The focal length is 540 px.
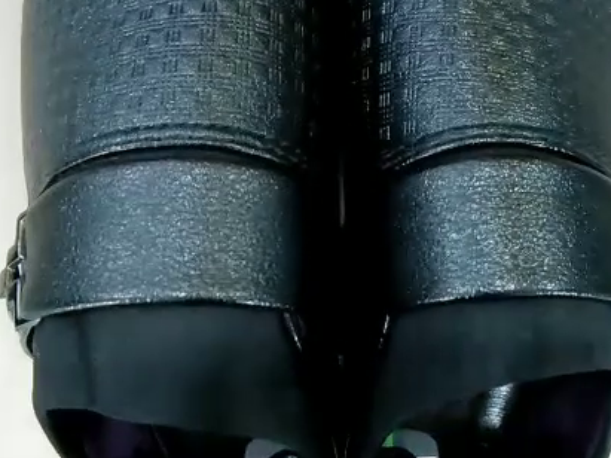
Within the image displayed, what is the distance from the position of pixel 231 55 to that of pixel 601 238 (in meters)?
0.079

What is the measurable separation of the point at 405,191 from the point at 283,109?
28 mm

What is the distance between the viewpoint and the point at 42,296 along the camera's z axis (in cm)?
9.6

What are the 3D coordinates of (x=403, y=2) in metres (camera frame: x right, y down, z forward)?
(0.019, -0.046, 0.100)

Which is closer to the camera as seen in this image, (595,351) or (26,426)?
(595,351)

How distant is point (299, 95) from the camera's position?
0.105 meters

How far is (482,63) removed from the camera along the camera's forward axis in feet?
0.312

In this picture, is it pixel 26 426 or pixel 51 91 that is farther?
pixel 26 426

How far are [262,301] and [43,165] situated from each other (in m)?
0.055

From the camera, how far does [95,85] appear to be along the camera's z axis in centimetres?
9.8

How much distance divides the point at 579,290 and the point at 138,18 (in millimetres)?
97

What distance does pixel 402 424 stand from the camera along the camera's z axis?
9.6 centimetres

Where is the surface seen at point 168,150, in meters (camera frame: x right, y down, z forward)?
(-0.025, -0.014, 0.095)

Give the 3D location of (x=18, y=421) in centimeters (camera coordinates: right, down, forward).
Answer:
(-12.9, 8.3, 20.6)

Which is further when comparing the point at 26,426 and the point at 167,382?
the point at 26,426

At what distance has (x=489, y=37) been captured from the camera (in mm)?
95

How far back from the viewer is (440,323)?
0.093m

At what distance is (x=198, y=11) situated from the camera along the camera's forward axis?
96mm

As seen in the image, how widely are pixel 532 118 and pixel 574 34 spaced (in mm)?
23

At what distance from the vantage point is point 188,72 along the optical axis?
0.096 metres

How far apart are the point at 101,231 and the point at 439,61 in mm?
70
